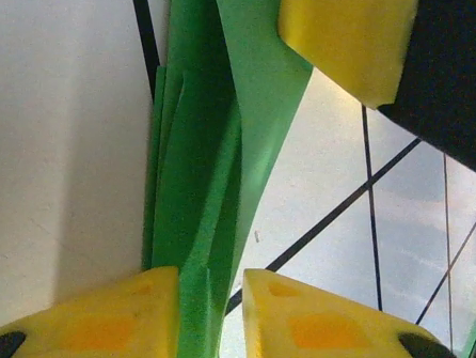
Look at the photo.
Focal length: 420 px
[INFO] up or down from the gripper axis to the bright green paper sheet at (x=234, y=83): up
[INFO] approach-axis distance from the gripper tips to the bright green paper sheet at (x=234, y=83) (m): 0.026
